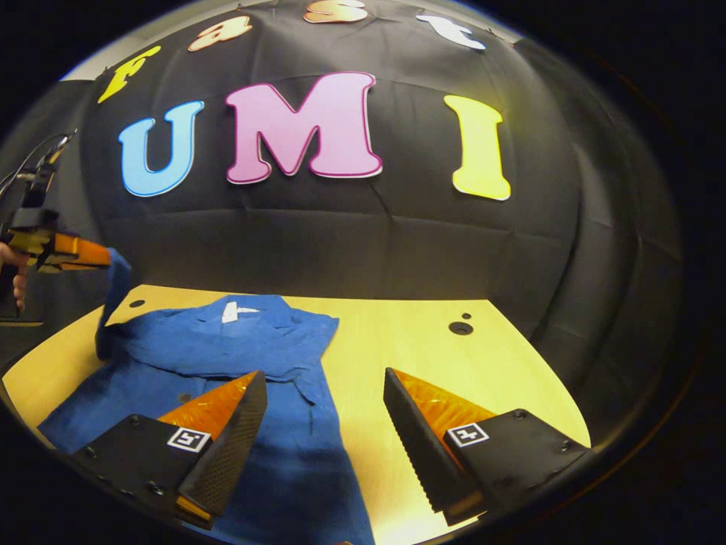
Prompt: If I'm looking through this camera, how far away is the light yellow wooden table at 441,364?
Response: Maybe 33 cm.

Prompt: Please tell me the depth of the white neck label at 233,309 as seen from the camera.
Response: Somewhere near 52 cm.

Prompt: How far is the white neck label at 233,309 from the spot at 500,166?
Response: Estimated: 76 cm.

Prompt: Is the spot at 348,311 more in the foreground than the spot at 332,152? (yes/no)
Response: No

